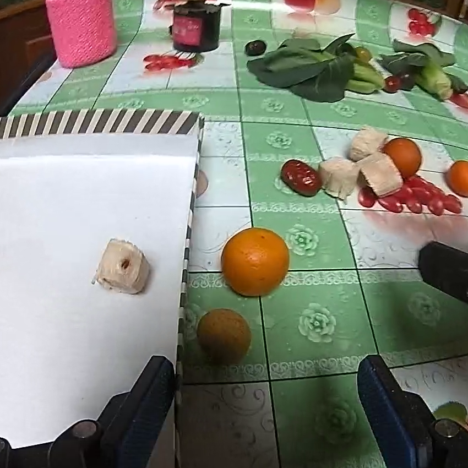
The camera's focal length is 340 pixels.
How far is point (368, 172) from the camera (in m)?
0.212
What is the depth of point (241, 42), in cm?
36.2
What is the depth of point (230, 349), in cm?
14.5
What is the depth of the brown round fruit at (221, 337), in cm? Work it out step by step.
Real size ≈ 2.4 cm
Edges: (196, 337), (251, 337)
Apparent size = 251 − 196 = 55 px
Distance = focal length × real size ÷ apparent size = 340 × 2.4 ÷ 55 = 14.8 cm
